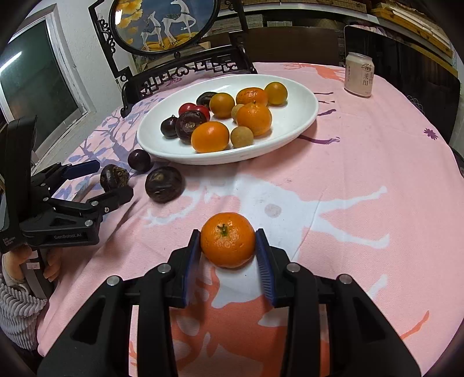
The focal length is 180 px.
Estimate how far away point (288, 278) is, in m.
0.071
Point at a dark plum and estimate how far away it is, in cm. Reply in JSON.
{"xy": [140, 160], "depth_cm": 20.0}
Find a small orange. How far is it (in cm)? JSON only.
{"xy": [228, 239], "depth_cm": 10.6}
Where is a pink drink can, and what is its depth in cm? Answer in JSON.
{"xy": [359, 74], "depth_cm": 22.2}
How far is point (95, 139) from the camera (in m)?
0.379
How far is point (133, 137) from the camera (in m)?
0.287
